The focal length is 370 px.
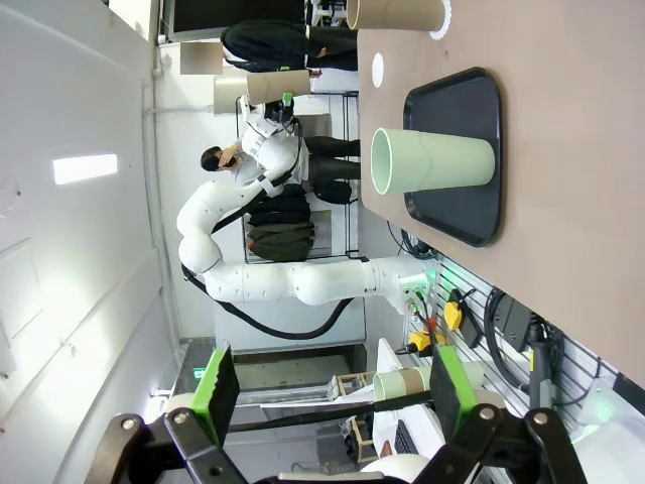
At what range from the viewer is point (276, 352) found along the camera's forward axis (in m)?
5.201

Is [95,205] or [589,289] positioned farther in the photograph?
[95,205]

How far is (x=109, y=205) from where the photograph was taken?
319.7 cm

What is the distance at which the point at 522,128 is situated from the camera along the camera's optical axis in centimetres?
38.9

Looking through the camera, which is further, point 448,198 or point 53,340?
point 53,340

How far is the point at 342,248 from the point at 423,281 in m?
3.732

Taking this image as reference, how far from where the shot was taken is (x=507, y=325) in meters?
0.658

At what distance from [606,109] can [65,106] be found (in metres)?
3.301

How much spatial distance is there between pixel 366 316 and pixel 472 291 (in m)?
3.949

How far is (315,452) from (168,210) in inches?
138.05

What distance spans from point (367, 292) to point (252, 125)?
58.7 centimetres

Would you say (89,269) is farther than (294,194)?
No

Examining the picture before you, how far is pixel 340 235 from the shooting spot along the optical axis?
4.685m

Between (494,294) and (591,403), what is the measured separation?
312 mm

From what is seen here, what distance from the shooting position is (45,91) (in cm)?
198.1

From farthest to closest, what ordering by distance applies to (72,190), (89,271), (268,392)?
1. (268,392)
2. (89,271)
3. (72,190)

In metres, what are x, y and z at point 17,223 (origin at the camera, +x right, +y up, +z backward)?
(-2.003, 0.183, -1.777)

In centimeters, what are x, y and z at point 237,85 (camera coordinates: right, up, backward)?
(-111.1, 210.6, -423.3)

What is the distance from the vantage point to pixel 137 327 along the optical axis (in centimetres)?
364.9

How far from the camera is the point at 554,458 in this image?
0.242 feet

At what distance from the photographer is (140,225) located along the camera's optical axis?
13.081 ft

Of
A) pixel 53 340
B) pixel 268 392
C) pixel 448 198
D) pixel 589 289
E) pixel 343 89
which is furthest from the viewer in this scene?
pixel 268 392

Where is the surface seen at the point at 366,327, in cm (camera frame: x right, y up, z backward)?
(53.0, -97.0, -460.4)
